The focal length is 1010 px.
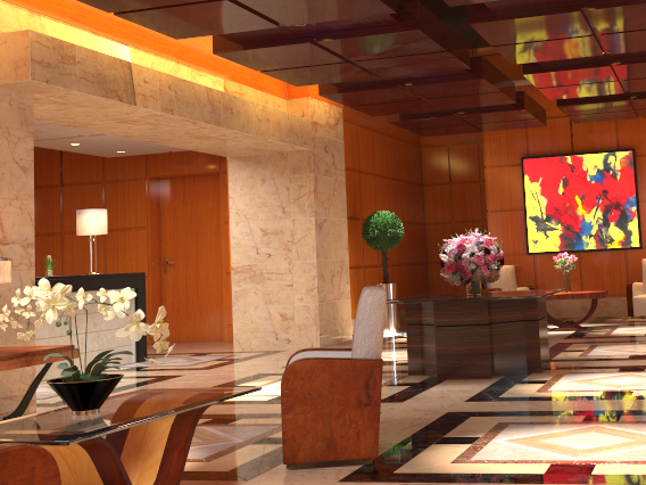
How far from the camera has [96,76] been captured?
931 centimetres

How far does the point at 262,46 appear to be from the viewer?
9974 millimetres

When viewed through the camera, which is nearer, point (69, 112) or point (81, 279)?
point (69, 112)

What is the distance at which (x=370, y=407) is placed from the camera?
5.65 metres

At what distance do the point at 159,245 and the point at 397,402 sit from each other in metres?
9.42

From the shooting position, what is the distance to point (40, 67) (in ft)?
28.1

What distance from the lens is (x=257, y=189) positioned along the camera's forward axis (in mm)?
14451

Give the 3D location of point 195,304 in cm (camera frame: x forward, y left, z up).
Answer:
(1669, 205, -98)

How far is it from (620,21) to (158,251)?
31.6ft

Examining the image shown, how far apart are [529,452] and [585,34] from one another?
5.41 metres

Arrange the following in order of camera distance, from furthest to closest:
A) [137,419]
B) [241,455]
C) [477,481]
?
[241,455] → [477,481] → [137,419]

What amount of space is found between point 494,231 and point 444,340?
879cm

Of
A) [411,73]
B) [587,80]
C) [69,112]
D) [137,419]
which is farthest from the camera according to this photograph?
[587,80]

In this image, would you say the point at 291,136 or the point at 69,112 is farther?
the point at 291,136

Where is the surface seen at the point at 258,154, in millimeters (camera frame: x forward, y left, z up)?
(14401, 908, 1256)

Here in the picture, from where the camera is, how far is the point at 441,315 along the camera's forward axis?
946cm

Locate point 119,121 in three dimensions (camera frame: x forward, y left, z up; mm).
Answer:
(10818, 2136, 1287)

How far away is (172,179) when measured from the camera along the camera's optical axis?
1687cm

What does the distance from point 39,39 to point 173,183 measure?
27.3ft

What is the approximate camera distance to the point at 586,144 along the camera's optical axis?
17.4m

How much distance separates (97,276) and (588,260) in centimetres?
876

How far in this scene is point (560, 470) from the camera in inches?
204

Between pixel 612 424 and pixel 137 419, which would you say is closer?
pixel 137 419
